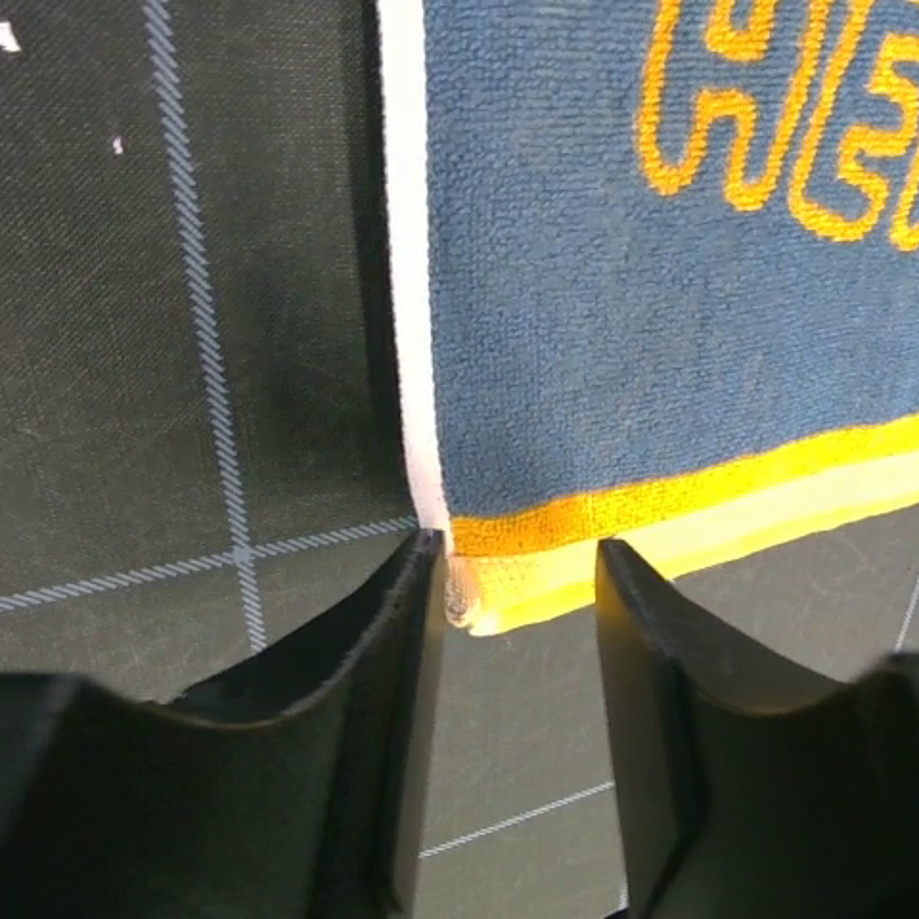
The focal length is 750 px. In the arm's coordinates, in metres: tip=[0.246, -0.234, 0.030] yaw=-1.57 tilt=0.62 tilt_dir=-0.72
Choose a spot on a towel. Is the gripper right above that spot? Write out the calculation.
Towel: pixel (761, 272)
Spot straight below the gripper: (498, 532)
Offset right in the picture ~ 0.060 m
Offset up in the picture ~ 0.050 m
Picture right, in the arm's axes = (cos(yaw), sin(yaw)) = (cos(-1.57), sin(-1.57)) = (0.001, -1.000)
Picture up, in the arm's axes = (-sin(yaw), cos(yaw)) = (1.000, 0.001)
Move = offset right * picture right + offset up * picture up = 0.060 * (0.001, -1.000) + 0.050 * (1.000, 0.001) = (0.050, -0.060) m
New position = tip + move = (0.246, -0.234) + (0.050, -0.060) = (0.296, -0.294) m
Distance to move = sqrt(0.050**2 + (-0.060)**2) = 0.078 m
Lined up (within 0.02 m)? 0.078 >= 0.02, so no
